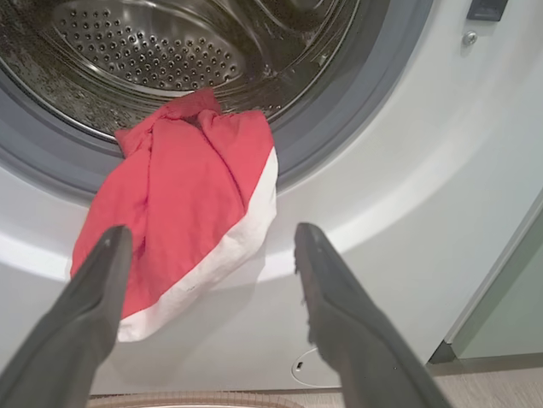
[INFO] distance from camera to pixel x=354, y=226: 36.9 cm
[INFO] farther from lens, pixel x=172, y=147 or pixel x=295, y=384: pixel x=295, y=384
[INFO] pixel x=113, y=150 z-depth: 36.1 cm
